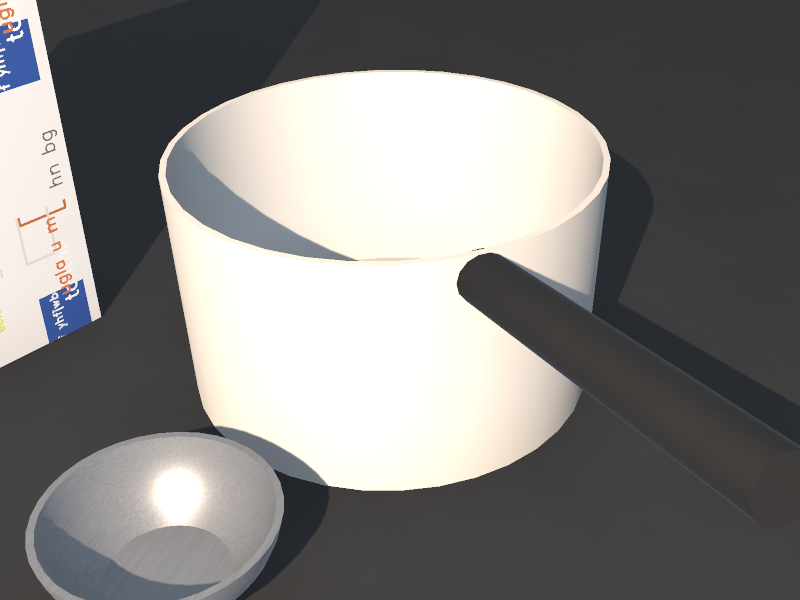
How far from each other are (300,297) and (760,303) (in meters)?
0.29

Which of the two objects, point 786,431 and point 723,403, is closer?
point 723,403

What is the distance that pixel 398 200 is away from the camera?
60.3cm

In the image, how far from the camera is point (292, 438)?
460 millimetres

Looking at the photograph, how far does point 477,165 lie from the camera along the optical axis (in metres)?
0.58

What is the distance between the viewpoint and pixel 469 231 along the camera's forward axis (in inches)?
23.68

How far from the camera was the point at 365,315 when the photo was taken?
0.41m

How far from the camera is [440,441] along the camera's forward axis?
452mm

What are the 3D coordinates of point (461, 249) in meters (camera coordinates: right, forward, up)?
(0.035, 0.610, 0.029)

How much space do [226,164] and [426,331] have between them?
0.583 feet

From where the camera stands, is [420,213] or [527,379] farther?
[420,213]

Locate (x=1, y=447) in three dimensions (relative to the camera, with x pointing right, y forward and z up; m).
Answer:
(-0.183, 0.494, -0.068)

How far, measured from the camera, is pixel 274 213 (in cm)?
58.2

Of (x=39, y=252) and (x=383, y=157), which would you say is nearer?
(x=39, y=252)

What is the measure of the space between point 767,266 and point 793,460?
37.2 centimetres

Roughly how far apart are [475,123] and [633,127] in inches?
9.80

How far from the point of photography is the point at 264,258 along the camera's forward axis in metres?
0.41
